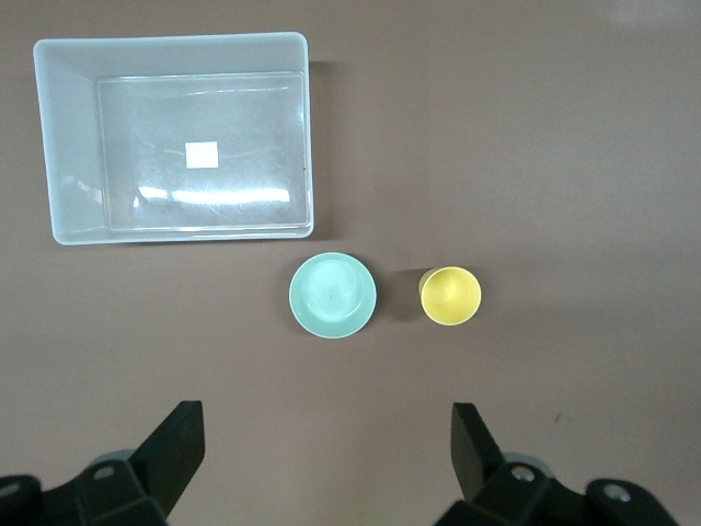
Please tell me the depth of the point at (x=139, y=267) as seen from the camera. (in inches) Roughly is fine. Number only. 24
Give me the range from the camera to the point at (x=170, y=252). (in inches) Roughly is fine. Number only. 24
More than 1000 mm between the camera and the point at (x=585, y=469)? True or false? false
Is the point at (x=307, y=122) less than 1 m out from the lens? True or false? true
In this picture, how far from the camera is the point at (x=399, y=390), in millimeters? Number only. 645
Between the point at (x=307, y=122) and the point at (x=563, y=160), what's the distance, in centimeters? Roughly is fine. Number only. 37
